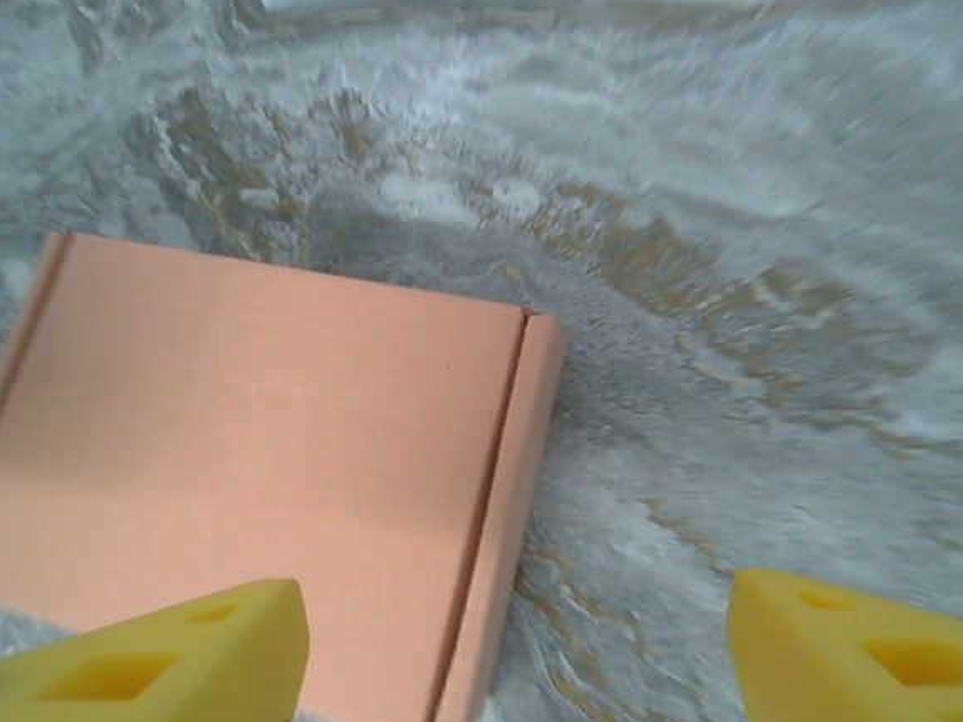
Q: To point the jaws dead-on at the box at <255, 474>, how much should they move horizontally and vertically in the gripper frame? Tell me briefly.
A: Move 64 millimetres to the left and 24 millimetres down.
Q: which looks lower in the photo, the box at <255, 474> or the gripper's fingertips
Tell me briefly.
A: In the photo, the gripper's fingertips appear lower than the box at <255, 474>.
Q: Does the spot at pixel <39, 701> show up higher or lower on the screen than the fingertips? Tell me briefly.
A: The spot at pixel <39, 701> is lower in the photo.
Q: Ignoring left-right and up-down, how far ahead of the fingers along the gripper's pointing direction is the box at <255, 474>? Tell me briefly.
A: About 65 millimetres, forward only.
